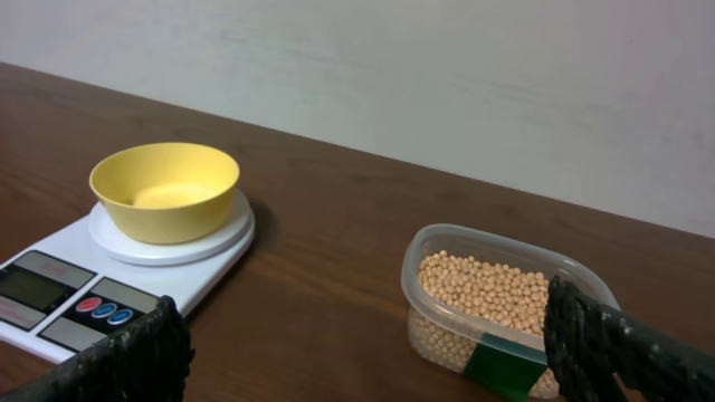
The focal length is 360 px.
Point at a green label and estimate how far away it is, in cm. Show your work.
Location: (507, 364)
Edge pixels: (475, 348), (536, 381)
Size in pixels = √((536 - 475)² + (381 - 348)²) = 69 px
Physical size ≈ 4.7 cm
Depth = focal length · physical size / size in pixels = 360 · 4.7 / 69 = 24.5 cm
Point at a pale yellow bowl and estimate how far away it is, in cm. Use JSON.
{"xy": [162, 184], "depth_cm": 36.2}
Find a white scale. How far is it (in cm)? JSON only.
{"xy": [85, 280], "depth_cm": 28.2}
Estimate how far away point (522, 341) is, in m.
0.228
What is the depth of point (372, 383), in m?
0.267
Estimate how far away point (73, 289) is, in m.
0.274
